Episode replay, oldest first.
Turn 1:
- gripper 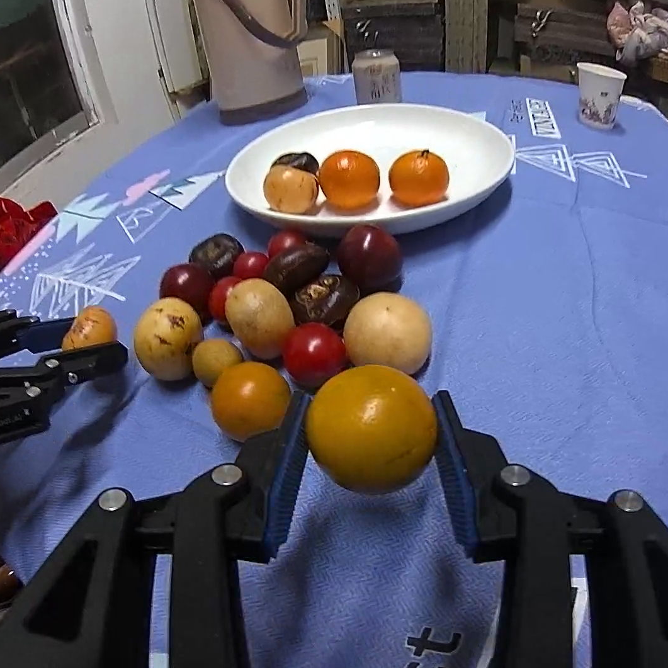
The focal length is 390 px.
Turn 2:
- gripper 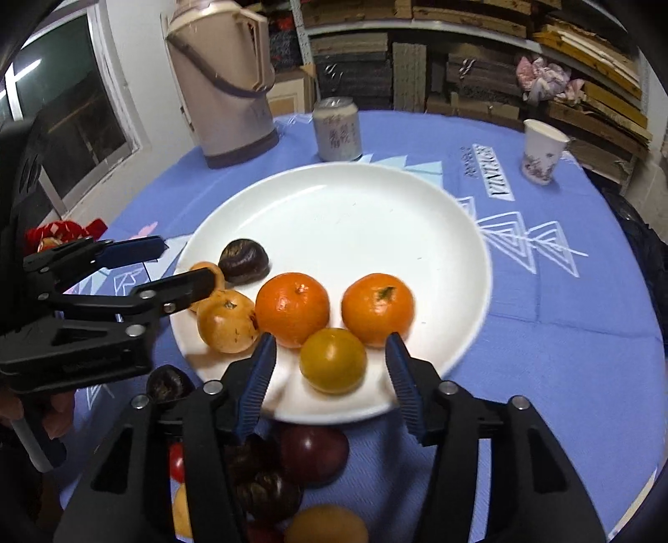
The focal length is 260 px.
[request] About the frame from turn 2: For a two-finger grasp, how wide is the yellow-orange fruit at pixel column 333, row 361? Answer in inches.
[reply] About 1.5 inches
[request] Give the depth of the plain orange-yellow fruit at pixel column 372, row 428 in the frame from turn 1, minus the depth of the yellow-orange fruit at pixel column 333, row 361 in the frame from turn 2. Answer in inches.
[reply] -1.3 inches
